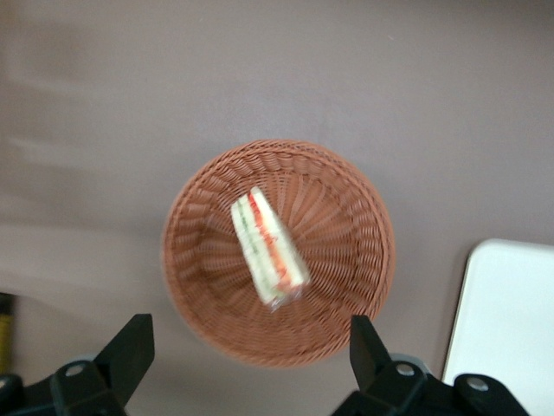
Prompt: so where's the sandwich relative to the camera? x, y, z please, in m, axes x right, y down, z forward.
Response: [-0.012, 0.038, 0.374]

